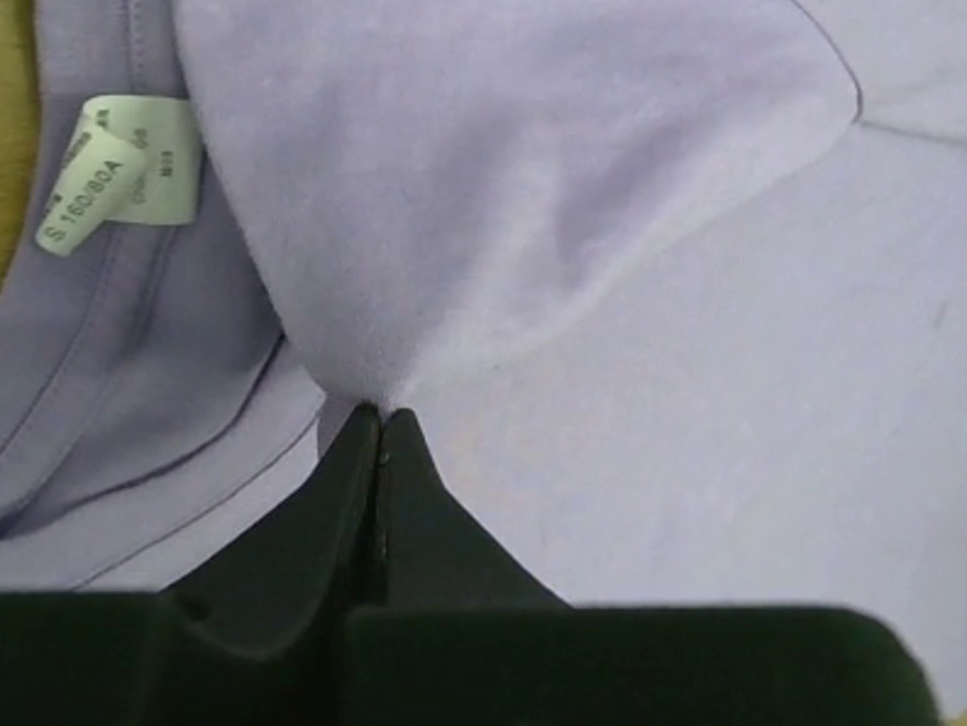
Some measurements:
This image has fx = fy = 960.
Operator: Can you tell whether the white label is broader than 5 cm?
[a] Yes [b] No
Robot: [b] No
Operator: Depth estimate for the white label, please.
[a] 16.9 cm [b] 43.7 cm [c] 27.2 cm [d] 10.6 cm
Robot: [a] 16.9 cm
